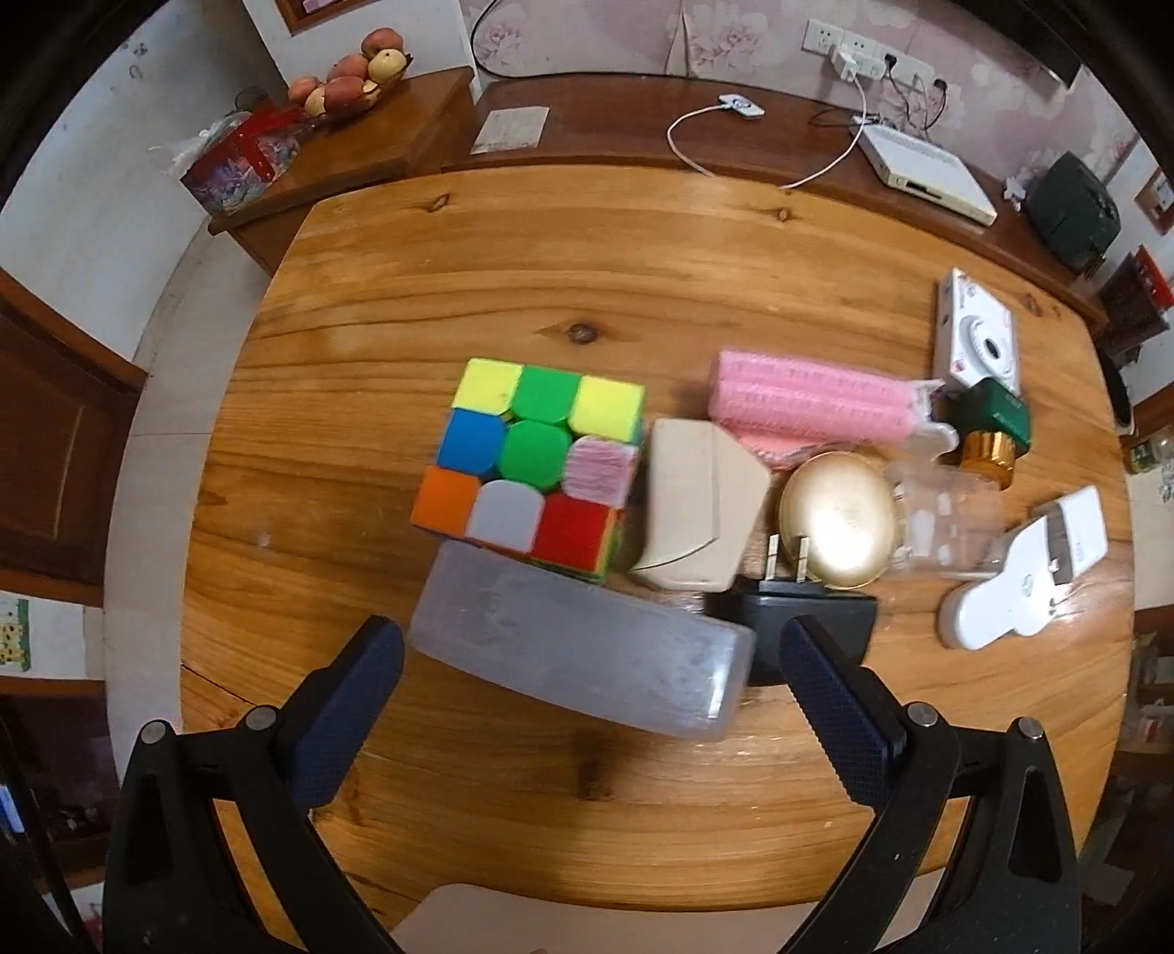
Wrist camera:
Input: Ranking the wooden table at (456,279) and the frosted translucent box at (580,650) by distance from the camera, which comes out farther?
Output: The wooden table.
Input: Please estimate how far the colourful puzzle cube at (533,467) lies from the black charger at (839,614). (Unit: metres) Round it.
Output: 0.11m.
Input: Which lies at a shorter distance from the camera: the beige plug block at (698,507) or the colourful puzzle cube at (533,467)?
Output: The colourful puzzle cube.
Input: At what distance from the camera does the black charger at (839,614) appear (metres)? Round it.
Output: 0.13m.
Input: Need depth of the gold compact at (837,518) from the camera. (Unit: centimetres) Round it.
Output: 15cm.
